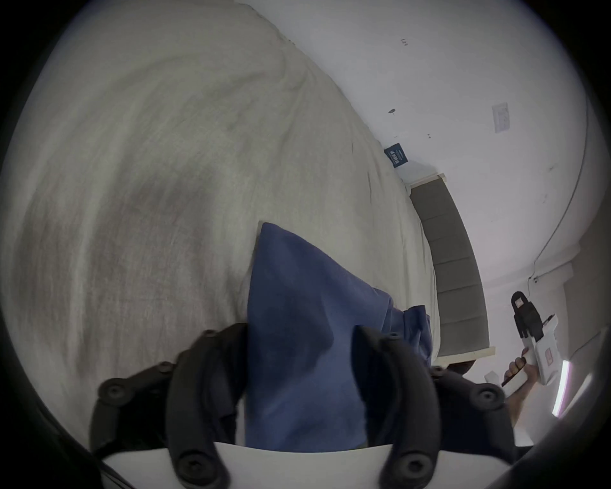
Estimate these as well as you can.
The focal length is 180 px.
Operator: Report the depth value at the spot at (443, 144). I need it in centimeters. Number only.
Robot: 87.9
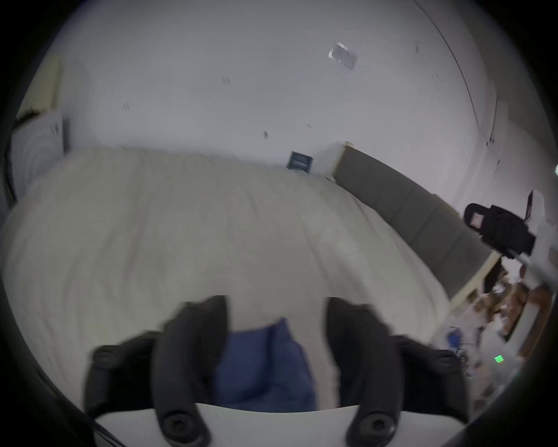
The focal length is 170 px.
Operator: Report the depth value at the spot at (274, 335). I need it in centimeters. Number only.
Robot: 24.4
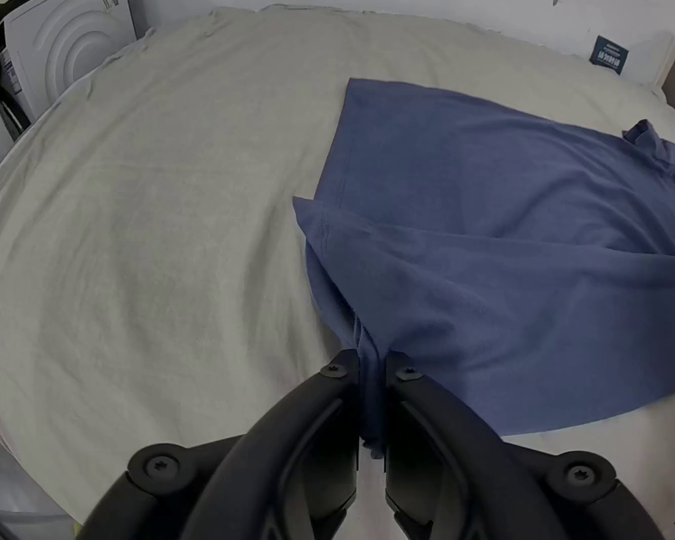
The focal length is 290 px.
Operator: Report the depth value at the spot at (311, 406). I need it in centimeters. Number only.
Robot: 7.7
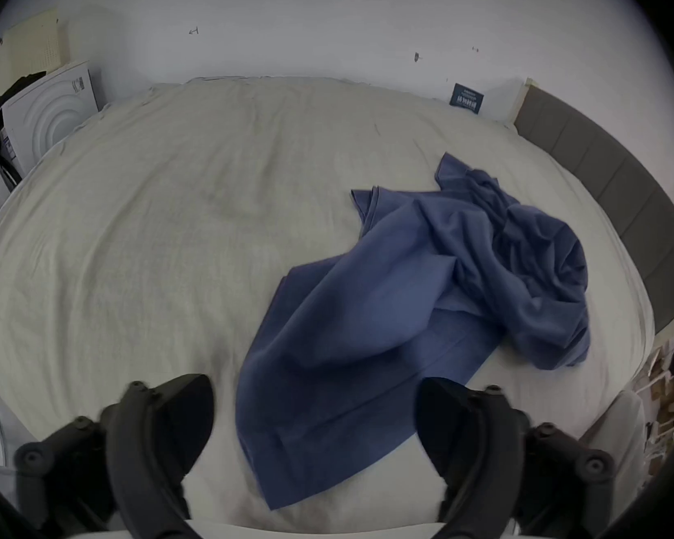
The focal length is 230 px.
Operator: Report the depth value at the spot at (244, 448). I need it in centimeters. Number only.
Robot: 9.8
